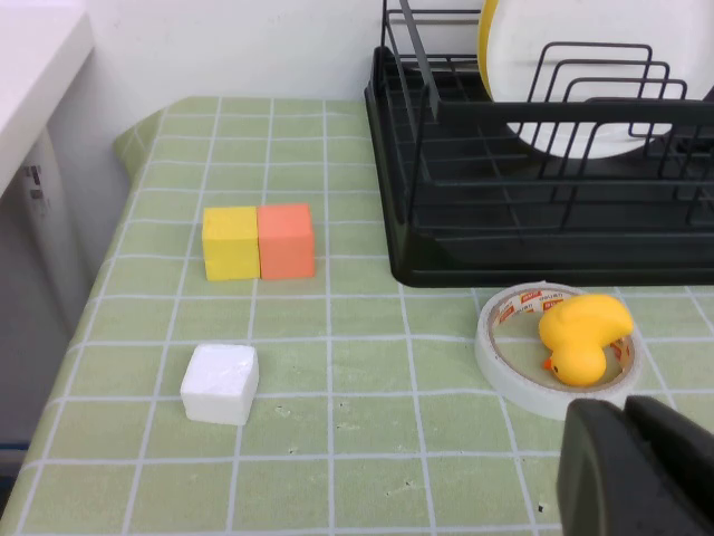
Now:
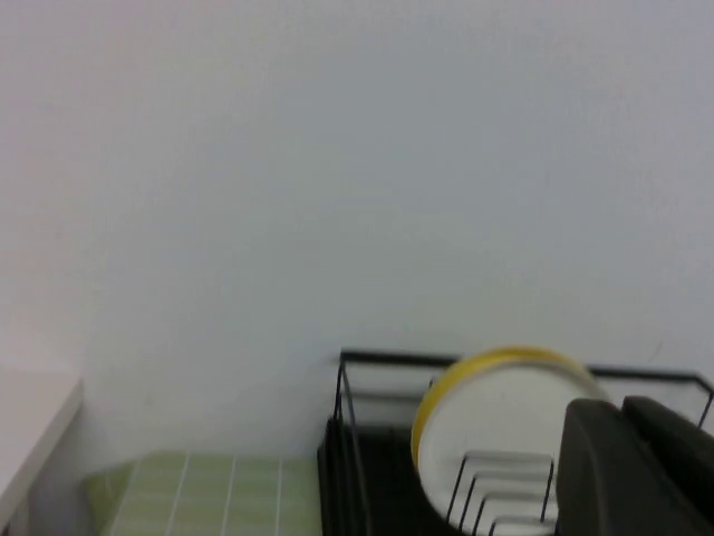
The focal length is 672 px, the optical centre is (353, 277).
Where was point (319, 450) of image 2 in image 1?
[366, 88]
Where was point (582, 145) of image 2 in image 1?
out of view
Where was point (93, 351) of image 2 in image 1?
out of view
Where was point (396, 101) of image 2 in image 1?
out of view
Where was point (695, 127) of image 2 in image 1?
out of view
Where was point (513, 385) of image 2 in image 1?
out of view
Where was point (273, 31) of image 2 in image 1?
out of view
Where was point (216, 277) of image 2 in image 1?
out of view
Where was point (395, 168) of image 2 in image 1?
out of view
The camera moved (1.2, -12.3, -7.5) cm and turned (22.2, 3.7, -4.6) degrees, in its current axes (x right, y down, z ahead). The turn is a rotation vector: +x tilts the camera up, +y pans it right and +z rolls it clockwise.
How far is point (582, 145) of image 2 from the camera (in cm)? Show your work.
In image 1: out of view, so can't triangulate
Depth ≈ 67.6 cm
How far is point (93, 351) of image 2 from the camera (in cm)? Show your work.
In image 1: out of view, so can't triangulate
Depth ≈ 72.4 cm
